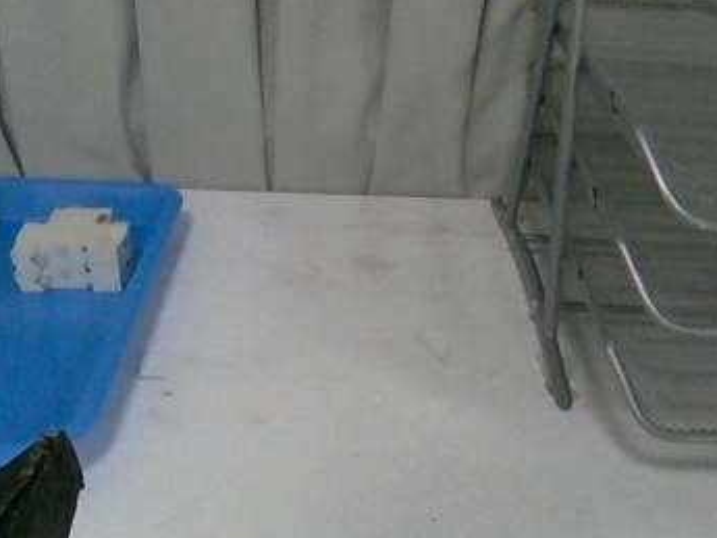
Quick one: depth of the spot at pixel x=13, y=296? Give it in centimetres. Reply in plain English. 58.3 cm or so.
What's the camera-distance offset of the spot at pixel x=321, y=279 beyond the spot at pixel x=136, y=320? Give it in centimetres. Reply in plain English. 9.6 cm, approximately.
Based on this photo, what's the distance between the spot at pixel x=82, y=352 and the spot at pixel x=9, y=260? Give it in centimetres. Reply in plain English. It comes to 13.8 cm.
